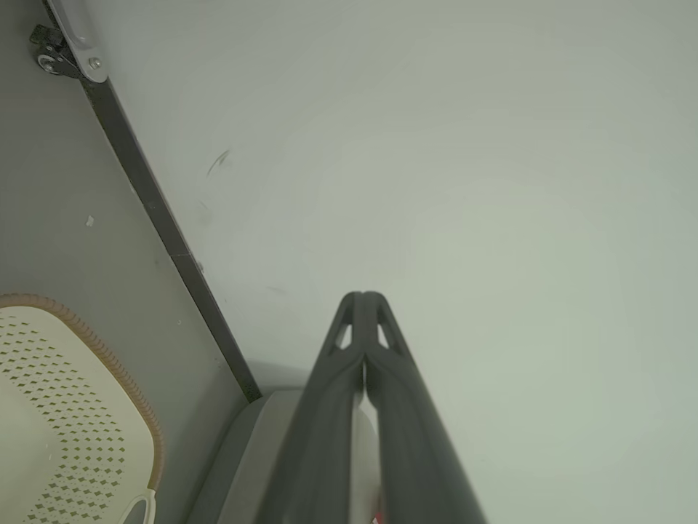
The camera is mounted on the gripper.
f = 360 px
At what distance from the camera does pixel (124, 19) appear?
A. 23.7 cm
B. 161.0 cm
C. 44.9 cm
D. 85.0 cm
C
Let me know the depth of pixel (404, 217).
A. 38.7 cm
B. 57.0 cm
B
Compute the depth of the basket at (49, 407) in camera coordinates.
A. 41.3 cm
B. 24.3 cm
A
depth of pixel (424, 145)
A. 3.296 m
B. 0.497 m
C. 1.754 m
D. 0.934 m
B
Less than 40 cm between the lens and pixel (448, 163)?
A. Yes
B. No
B
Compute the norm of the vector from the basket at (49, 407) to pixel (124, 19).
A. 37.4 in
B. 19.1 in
B
